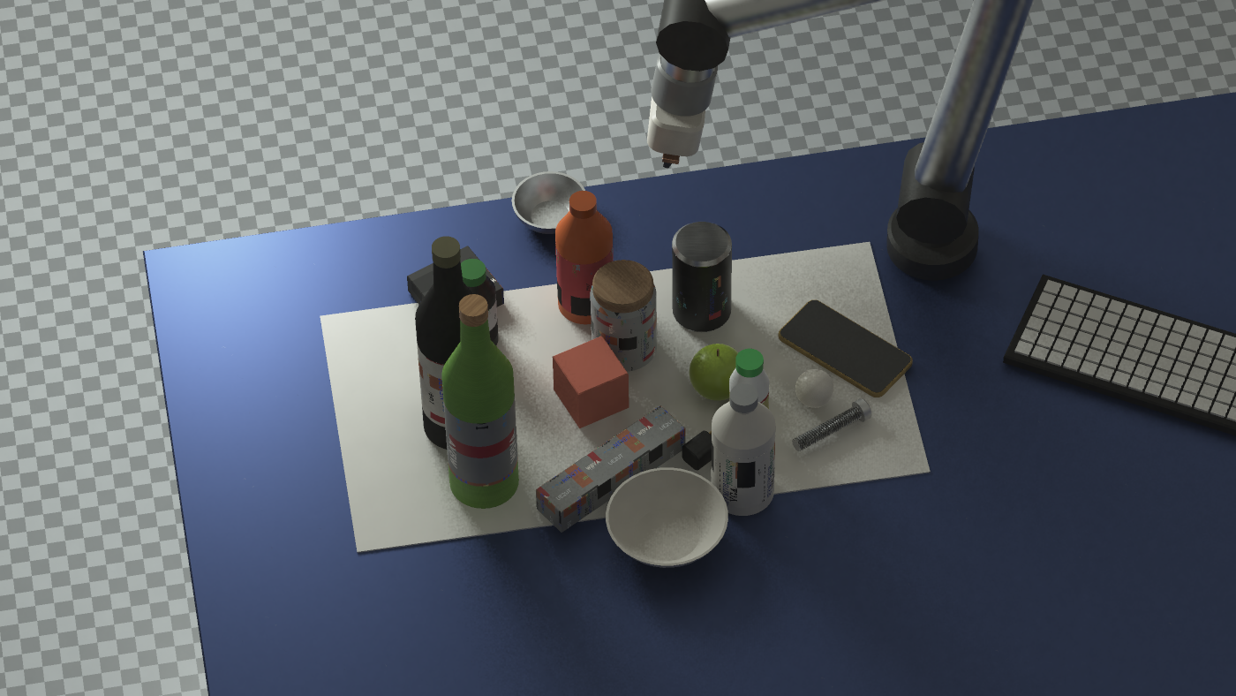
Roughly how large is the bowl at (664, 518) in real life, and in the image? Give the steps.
Real size ~ 12.0 cm
Edge pixels: (628, 554), (705, 478)
Size in pixels = sqrt((705 - 628)**2 + (554 - 478)**2) = 108 px
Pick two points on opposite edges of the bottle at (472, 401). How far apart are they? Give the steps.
Real size ~ 7.4 cm
Edge pixels: (444, 403), (514, 399)
Size in pixels = sqrt((514 - 444)**2 + (403 - 399)**2) = 70 px
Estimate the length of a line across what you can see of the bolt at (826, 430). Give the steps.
Real size ~ 9.6 cm
Edge pixels: (796, 449), (869, 405)
Size in pixels = sqrt((869 - 796)**2 + (449 - 405)**2) = 85 px
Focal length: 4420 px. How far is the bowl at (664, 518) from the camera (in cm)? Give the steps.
Depth = focal length * real size / size in pixels = 4420 * 12.0 / 108 = 491.1 cm
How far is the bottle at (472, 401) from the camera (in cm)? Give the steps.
Depth = focal length * real size / size in pixels = 4420 * 7.4 / 70 = 467.3 cm
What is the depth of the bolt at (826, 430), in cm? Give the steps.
Depth = focal length * real size / size in pixels = 4420 * 9.6 / 85 = 499.2 cm
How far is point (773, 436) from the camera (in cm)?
471.9
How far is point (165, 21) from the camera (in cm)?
621.7
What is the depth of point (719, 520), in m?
4.75
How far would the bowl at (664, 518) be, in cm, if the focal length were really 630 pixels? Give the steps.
Depth = focal length * real size / size in pixels = 630 * 12.0 / 108 = 70.0 cm
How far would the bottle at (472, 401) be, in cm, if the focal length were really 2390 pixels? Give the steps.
Depth = focal length * real size / size in pixels = 2390 * 7.4 / 70 = 252.7 cm
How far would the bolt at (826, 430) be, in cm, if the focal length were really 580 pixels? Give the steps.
Depth = focal length * real size / size in pixels = 580 * 9.6 / 85 = 65.5 cm
